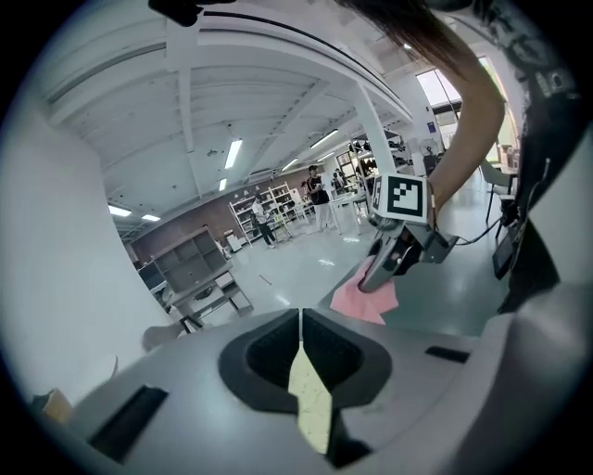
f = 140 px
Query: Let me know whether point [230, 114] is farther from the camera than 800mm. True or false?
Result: true
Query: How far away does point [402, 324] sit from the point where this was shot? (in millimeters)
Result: Depth: 700mm.
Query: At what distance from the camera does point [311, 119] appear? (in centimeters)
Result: It's about 281.2cm away.
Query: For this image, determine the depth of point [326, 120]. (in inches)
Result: 120.8in, roughly.
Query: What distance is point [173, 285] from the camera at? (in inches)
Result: Estimated at 60.1in.
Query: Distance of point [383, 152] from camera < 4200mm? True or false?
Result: true
